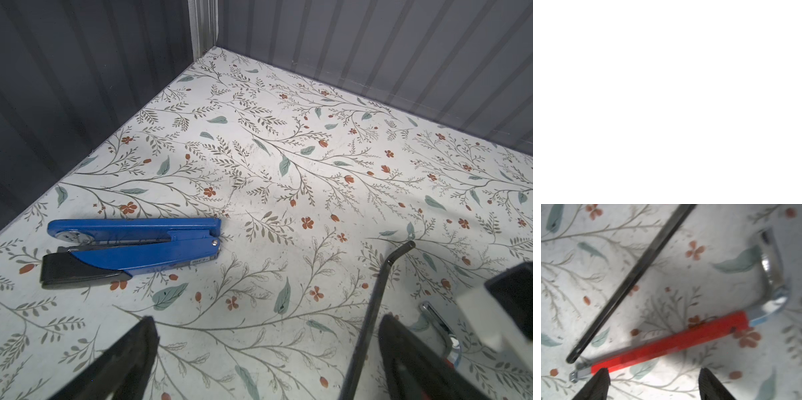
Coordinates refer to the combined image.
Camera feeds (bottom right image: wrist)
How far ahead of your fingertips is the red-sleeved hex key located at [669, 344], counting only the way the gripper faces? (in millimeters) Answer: 19 mm
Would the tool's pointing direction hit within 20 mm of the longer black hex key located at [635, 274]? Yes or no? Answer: no
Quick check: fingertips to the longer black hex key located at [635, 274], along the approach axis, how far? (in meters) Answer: 0.04 m
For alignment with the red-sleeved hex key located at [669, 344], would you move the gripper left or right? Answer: right
